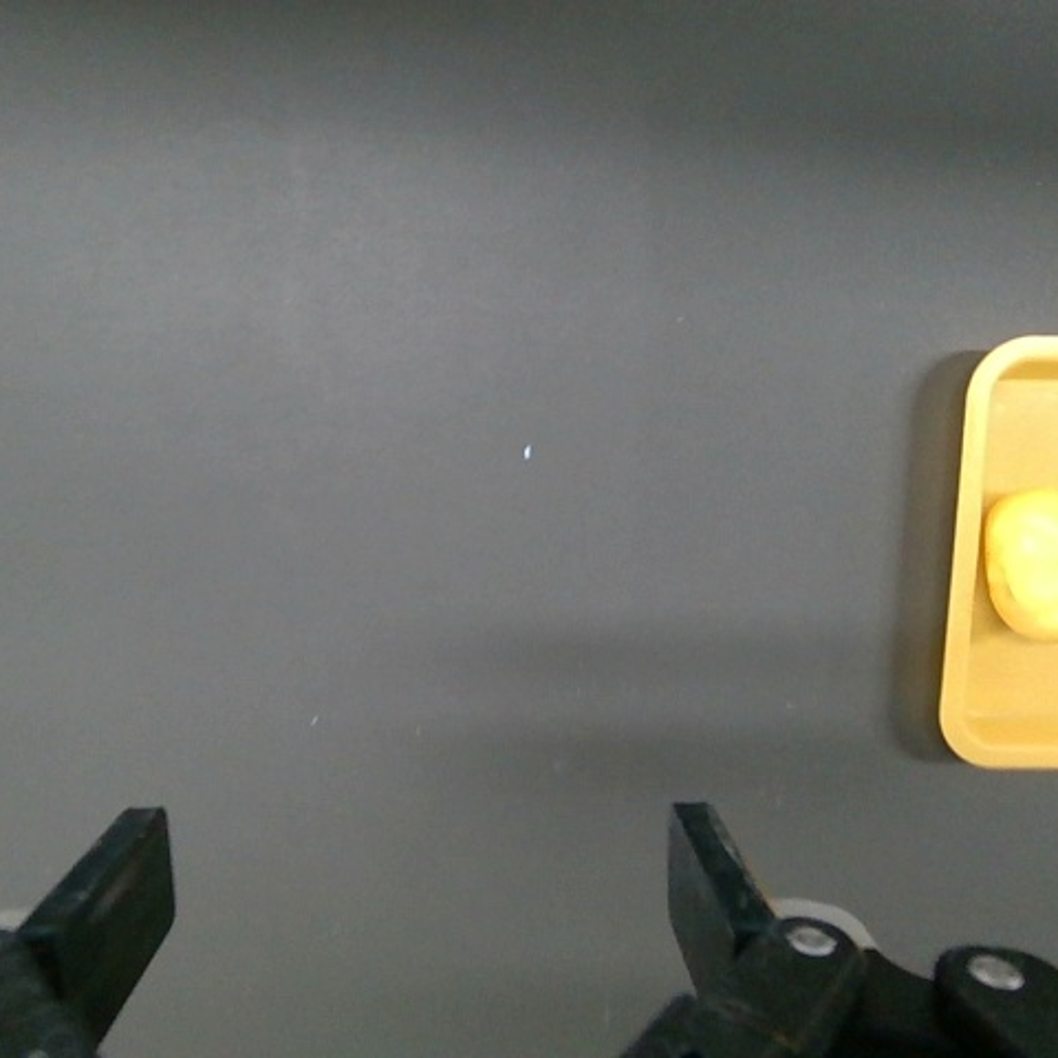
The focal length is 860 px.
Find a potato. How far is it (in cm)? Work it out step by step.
Pixel: (1043, 563)
Endpoints: (1044, 490), (1044, 640)
Size in the image = 640 - 490 = 150 px
Physical size: about 8.8 cm
Distance from the camera = focal length * physical size / size in the image = 860 * 8.8 / 150 = 50.5 cm
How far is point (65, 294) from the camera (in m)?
0.51
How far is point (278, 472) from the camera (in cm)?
52.9
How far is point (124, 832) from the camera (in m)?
0.14
